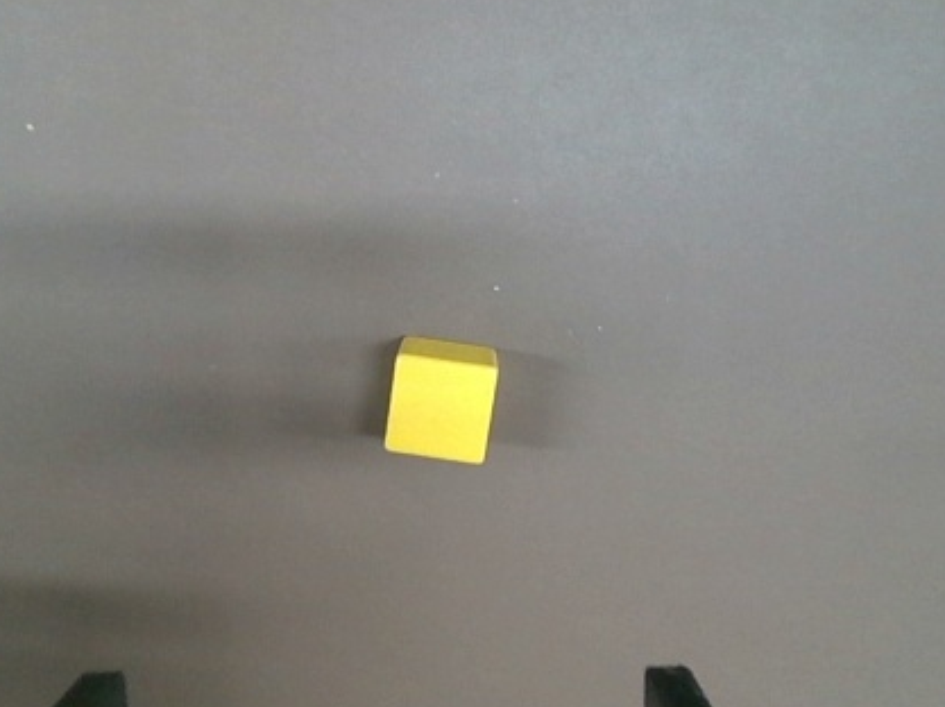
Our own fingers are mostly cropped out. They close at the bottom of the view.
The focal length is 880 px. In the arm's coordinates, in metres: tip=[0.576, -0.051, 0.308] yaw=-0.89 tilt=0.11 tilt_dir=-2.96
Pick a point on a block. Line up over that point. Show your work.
Block: pixel (440, 399)
Going straight down, the gripper lands at: (446, 374)
Error right in the picture ≈ -0.003 m
Error up in the picture ≈ -0.013 m
Picture right, in the arm's axes = (cos(yaw), sin(yaw)) = (cos(-0.89), sin(-0.89)) = (0.629, -0.777)
Picture up, in the arm's axes = (-sin(yaw), cos(yaw)) = (0.777, 0.629)
Move = error right * picture right + error up * picture up = -0.003 * (0.629, -0.777) + (-0.013) * (0.777, 0.629) = (-0.012, -0.006) m
Goal = tip + move = (0.576, -0.051) + (-0.012, -0.006) = (0.564, -0.057) m
Distance to move = sqrt((-0.012)^2 + (-0.006)^2) = 0.013 m
Lined up before moving (within 0.02 m)? 0.013 < 0.02, so yes
